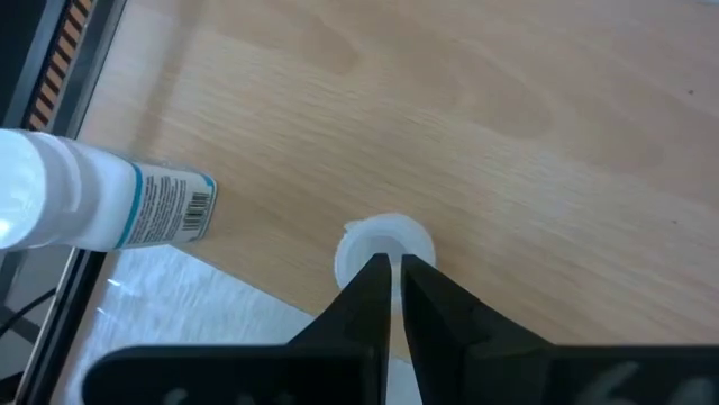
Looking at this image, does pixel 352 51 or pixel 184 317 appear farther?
pixel 184 317

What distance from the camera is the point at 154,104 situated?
0.211 m

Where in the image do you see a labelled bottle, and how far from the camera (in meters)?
[124, 208], 0.136 meters

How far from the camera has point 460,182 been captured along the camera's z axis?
17.9cm

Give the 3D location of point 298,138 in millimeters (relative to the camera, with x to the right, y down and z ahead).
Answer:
(-34, -36, 194)

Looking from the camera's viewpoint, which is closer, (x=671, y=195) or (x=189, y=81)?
(x=671, y=195)

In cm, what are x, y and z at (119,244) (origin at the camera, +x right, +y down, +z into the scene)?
(-9.6, 1.5, 14.2)

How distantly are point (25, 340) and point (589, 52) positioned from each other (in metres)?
0.569

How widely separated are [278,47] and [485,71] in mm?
110

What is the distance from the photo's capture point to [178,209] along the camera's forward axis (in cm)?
16.4

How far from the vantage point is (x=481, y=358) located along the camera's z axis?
5.1 cm

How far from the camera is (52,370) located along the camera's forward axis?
386mm

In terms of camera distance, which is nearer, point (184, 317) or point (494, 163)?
point (494, 163)

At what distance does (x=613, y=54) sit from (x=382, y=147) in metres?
0.115

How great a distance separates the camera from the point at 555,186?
170 millimetres

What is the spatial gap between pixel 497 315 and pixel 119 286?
0.421 m

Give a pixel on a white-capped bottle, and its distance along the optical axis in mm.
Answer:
[146, 203], 146 mm

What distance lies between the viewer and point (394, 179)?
7.27 inches

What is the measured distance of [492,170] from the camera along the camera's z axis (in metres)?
0.176
